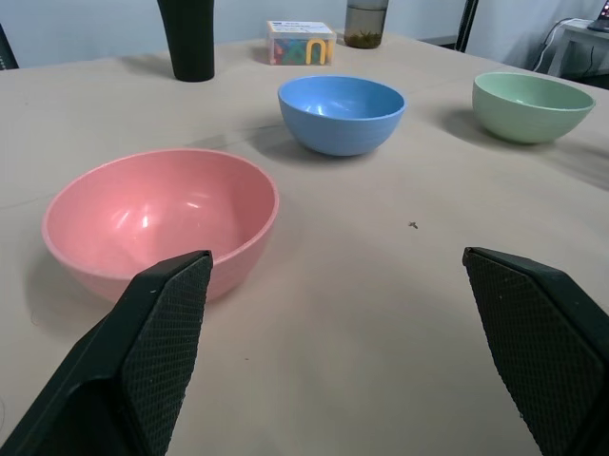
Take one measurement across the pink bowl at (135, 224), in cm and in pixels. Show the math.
True size ≈ 12.4 cm
Edge pixels: (42, 224), (271, 226)
Size in the image = √((271 - 42)² + (226 - 224)²) = 229 px
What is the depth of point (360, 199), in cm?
33.2
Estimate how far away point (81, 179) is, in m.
0.24
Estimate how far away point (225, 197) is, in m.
0.28
